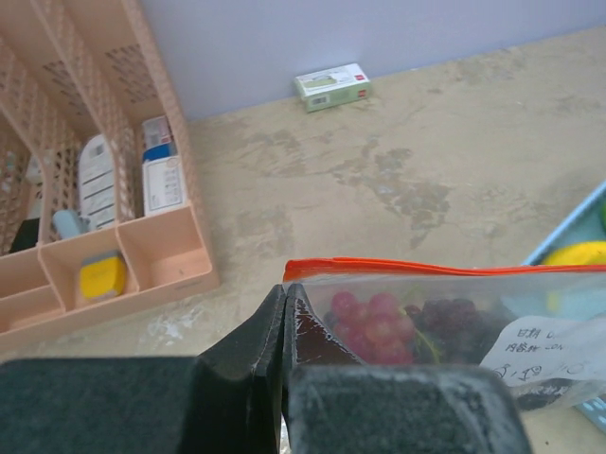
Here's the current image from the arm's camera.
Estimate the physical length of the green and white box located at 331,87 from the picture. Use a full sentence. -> Measured along its longest side, the green and white box located at 331,87 is about 11.4 centimetres.
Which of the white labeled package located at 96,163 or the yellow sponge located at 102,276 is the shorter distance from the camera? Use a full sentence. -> Looking at the white labeled package located at 96,163 and the yellow sponge located at 102,276, the camera sits closer to the yellow sponge.
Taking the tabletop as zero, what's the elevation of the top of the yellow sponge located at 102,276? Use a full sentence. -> The top of the yellow sponge located at 102,276 is 5.2 centimetres above the tabletop.
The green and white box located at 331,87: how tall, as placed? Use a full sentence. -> In this pose, the height of the green and white box located at 331,87 is 3.6 centimetres.
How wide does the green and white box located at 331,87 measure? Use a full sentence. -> A gripper closing on the green and white box located at 331,87 needs an opening of about 6.0 centimetres.
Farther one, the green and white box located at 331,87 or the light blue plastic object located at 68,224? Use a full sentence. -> Of the green and white box located at 331,87 and the light blue plastic object located at 68,224, the one farther from the camera is the green and white box.
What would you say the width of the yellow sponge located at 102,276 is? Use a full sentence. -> Edge to edge, the yellow sponge located at 102,276 spans 4.8 centimetres.
